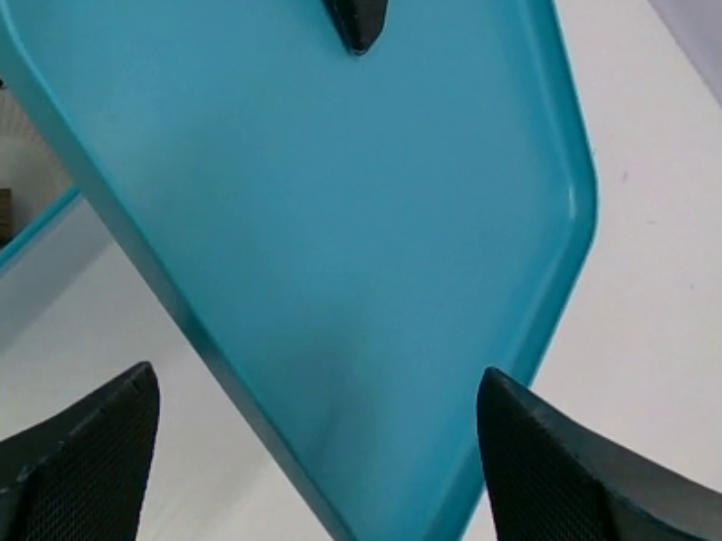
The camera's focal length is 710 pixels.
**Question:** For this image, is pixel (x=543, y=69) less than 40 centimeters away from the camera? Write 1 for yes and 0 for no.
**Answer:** 1

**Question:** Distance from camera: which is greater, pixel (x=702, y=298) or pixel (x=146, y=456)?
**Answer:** Given pixel (x=702, y=298) and pixel (x=146, y=456), the farther one from the lens is pixel (x=702, y=298).

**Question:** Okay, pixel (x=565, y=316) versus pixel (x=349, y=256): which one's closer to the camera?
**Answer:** In the comparison between pixel (x=565, y=316) and pixel (x=349, y=256), the closer to the camera is pixel (x=349, y=256).

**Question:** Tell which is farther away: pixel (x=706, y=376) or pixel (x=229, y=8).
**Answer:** Of pixel (x=706, y=376) and pixel (x=229, y=8), the one sitting further away is pixel (x=706, y=376).

